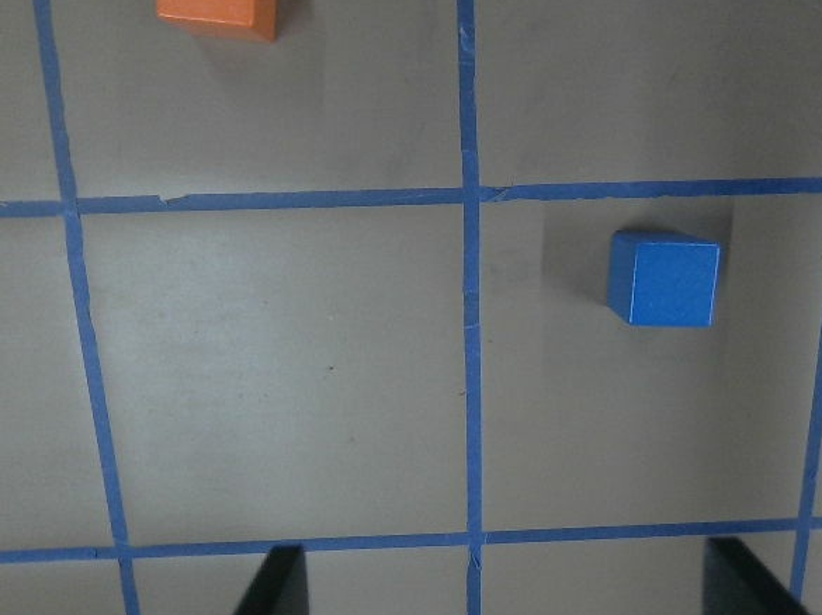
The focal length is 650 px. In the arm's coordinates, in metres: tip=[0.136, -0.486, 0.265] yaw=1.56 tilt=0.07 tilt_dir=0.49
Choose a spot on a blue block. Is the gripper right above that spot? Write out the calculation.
Blue block: at (663, 271)
Going straight down, the gripper lands at: (457, 337)
Error right in the picture ≈ 0.116 m
Error up in the picture ≈ 0.045 m
Picture right, in the arm's axes = (cos(yaw), sin(yaw)) = (cos(1.56), sin(1.56)) = (0.011, 1.000)
Picture up, in the arm's axes = (-sin(yaw), cos(yaw)) = (-1.000, 0.011)
Move = error right × picture right + error up × picture up = 0.116 × (0.011, 1.000) + 0.045 × (-1.000, 0.011) = (-0.044, 0.116) m
New position = tip + move = (0.136, -0.486) + (-0.044, 0.116) = (0.092, -0.370) m
Length of the move = √((-0.044)² + 0.116²) = 0.124 m
Lined up (within 0.02 m)? 0.124 ≥ 0.02, so no
